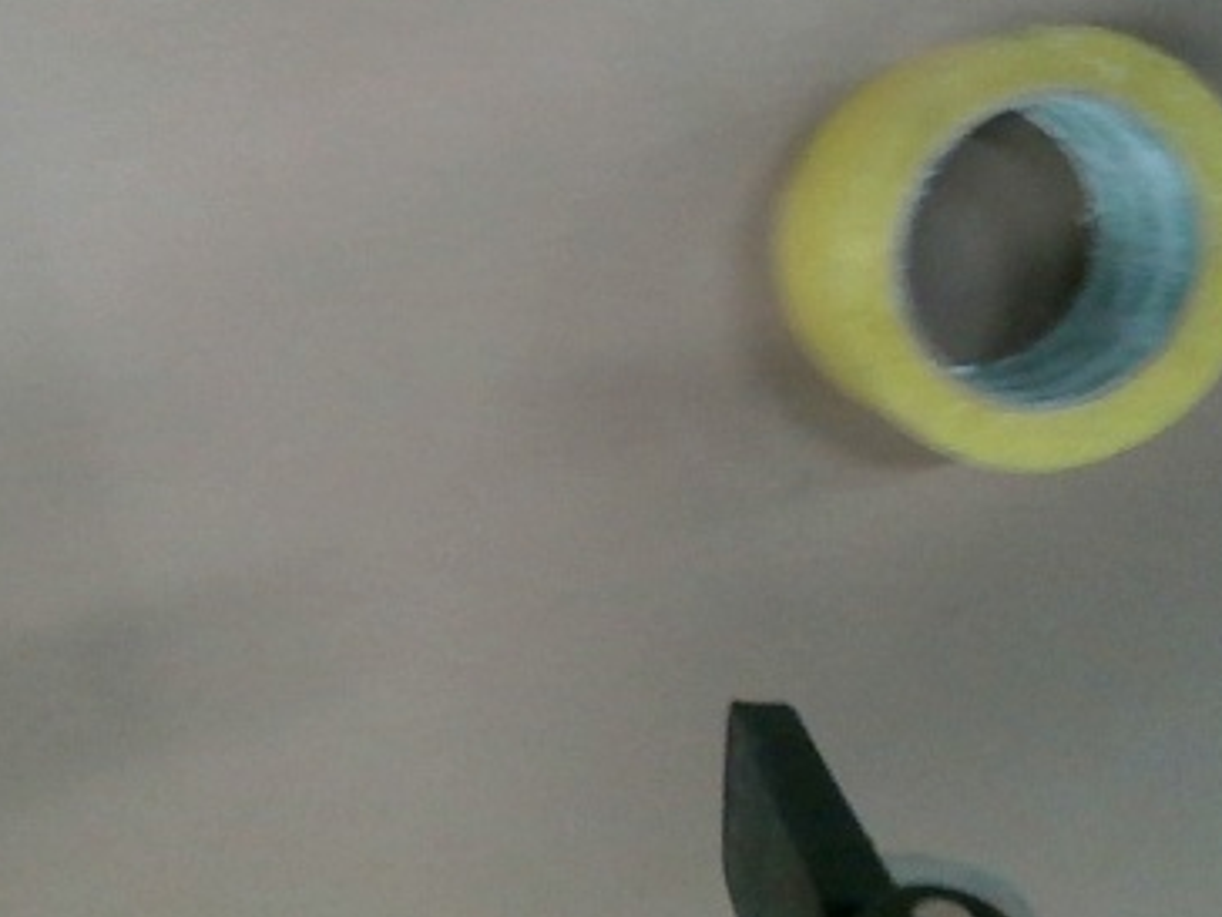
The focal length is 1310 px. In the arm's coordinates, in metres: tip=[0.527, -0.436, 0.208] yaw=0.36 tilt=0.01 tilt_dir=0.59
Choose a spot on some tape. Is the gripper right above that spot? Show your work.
Tape: pixel (1146, 337)
Going straight down, the gripper lands at: (381, 441)
Offset right in the image ≈ 0.205 m
Offset up in the image ≈ 0.030 m
Image right, in the arm's axes = (cos(yaw), sin(yaw)) = (cos(0.36), sin(0.36)) = (0.936, 0.352)
Image up, in the arm's axes = (-sin(yaw), cos(yaw)) = (-0.352, 0.936)
Move = offset right × image right + offset up × image up = 0.205 × (0.936, 0.352) + 0.030 × (-0.352, 0.936) = (0.181, 0.100) m
Target = tip + move = (0.527, -0.436) + (0.181, 0.100) = (0.708, -0.336) m
Distance to move = √(0.181² + 0.100²) = 0.207 m
Lined up (within 0.02 m)? 0.207 ≥ 0.02, so no
